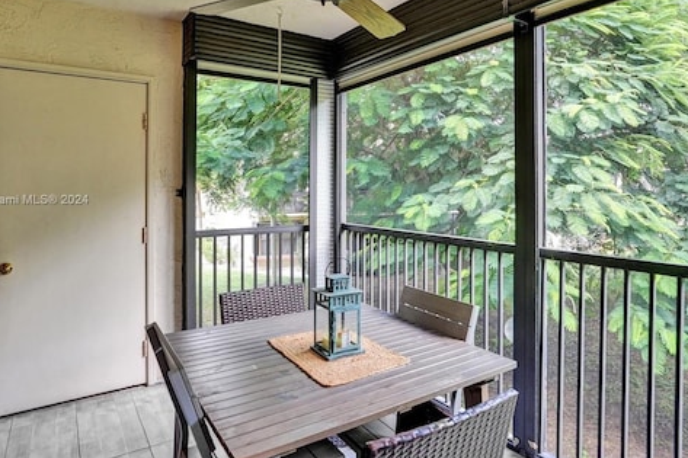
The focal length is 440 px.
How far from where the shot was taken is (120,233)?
313 centimetres

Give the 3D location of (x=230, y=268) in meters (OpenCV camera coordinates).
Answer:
(-0.90, 0.30, 3.61)

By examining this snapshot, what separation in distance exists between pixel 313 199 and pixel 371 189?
22.2 inches

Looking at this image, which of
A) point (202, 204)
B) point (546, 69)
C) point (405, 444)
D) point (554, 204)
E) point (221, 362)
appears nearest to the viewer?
point (405, 444)

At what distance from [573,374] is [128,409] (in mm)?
3066

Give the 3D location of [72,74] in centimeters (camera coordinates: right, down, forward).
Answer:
(-176, -101, 291)

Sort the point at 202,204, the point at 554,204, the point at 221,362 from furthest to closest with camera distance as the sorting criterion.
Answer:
the point at 202,204, the point at 554,204, the point at 221,362

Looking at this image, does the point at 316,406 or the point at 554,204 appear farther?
the point at 554,204

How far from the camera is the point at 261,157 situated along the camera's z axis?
12.1 ft

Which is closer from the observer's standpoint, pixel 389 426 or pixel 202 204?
pixel 389 426

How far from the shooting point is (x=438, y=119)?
3724mm

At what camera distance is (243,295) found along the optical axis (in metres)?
2.41

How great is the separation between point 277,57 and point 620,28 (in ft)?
8.10

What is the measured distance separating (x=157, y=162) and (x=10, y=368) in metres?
1.54

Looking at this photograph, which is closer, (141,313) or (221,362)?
(221,362)

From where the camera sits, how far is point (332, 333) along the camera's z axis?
1711mm

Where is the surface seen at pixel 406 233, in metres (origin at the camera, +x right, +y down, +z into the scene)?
(0.45, 0.03, 3.13)

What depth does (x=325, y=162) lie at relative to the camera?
3789 mm

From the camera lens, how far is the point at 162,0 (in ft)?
9.20

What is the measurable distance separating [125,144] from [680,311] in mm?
3301

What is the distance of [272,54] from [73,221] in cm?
181

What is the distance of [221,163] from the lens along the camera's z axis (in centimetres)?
349

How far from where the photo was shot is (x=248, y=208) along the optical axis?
3612mm
